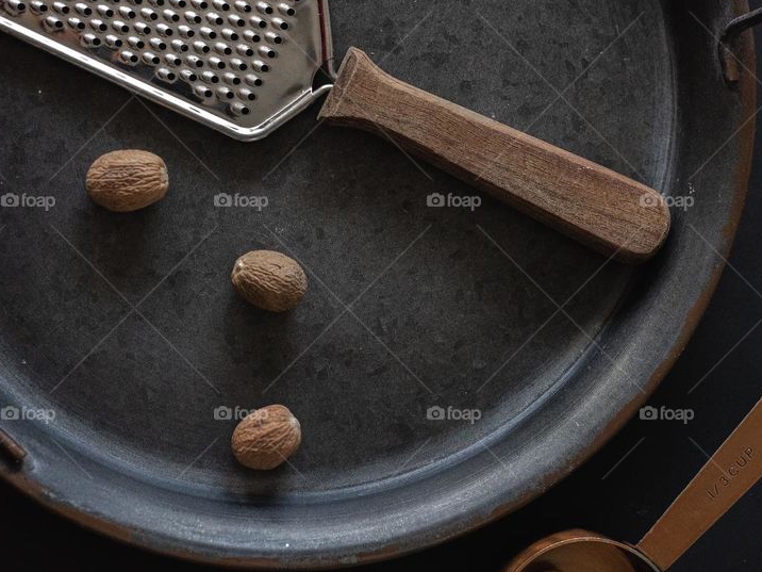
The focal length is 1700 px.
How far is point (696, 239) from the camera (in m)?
0.518
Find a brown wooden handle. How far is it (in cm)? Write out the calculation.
Location: (503, 161)
Edge pixels: (336, 81), (664, 237)
Span in pixels = √((664 - 336)² + (237 - 81)²) = 363 px
Physical span ≈ 11.0 cm
Distance from the camera = focal length × physical span / span in pixels = 1700 × 11.0 / 363 = 51.5 cm
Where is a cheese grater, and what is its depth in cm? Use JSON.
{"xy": [252, 47], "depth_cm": 51.9}
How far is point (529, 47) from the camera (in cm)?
53.2
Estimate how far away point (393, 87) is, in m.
0.515
